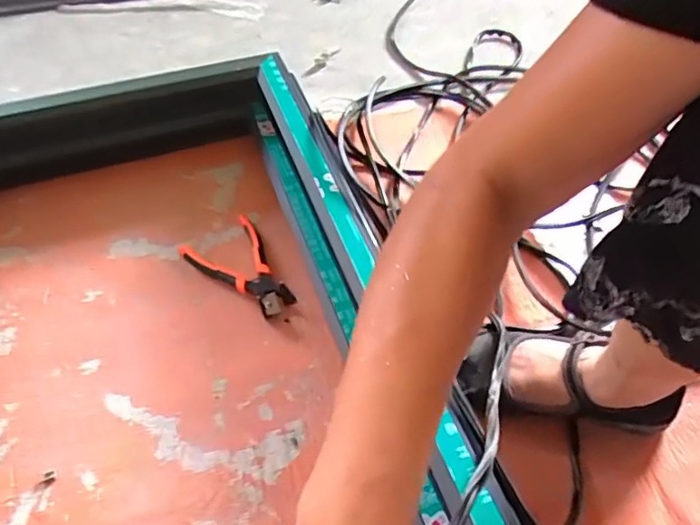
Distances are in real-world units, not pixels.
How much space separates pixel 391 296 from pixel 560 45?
152mm

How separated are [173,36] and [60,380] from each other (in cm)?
74.3

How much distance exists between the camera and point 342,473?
0.874 ft

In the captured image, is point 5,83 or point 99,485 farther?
point 5,83

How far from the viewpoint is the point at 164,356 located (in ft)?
2.126

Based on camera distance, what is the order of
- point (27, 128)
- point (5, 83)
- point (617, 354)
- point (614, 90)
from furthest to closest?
point (5, 83)
point (27, 128)
point (617, 354)
point (614, 90)

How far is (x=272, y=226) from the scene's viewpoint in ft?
2.498

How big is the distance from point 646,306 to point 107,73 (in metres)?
1.035

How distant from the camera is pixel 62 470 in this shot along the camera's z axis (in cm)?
56.3

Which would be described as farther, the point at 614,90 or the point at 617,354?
the point at 617,354

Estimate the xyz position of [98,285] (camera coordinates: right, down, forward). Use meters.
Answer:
(-0.320, 0.029, 0.712)

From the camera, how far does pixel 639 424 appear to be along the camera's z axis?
0.571 metres

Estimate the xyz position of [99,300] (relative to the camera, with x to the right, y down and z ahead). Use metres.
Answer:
(-0.312, 0.047, 0.697)

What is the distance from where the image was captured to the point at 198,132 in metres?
0.829

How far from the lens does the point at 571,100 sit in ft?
0.898

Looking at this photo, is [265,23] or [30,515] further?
[265,23]

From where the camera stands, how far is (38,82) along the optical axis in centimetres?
102.0

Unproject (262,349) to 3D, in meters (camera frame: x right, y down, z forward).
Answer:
(-0.102, 0.102, 0.654)

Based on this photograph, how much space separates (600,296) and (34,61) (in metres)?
1.028

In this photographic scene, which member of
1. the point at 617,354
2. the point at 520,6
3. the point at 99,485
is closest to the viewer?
the point at 617,354

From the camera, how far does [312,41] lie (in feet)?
3.387

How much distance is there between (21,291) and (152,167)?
0.833ft

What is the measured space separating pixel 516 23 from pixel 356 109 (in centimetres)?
41.6
